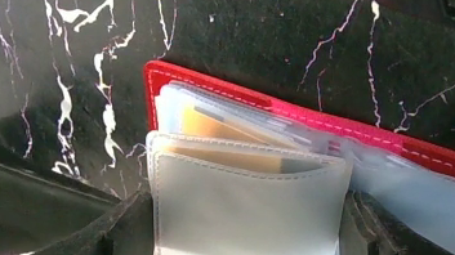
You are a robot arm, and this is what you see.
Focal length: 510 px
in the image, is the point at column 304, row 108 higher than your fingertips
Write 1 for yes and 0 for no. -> 1
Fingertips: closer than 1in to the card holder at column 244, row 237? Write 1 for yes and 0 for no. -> 1
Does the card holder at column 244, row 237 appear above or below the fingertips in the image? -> below
